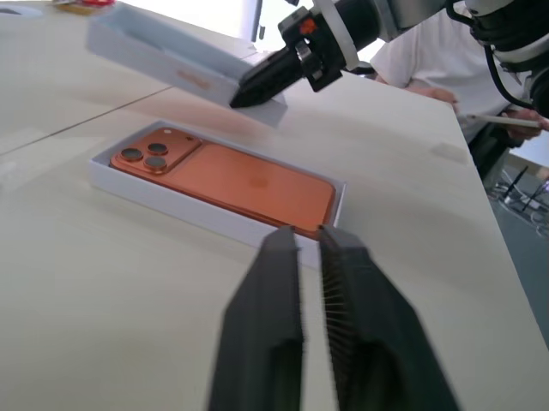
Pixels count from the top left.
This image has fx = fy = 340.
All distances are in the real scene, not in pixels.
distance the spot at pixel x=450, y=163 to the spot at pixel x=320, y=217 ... 30.3 cm.
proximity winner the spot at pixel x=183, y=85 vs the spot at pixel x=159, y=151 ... The spot at pixel x=159, y=151.
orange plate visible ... No.
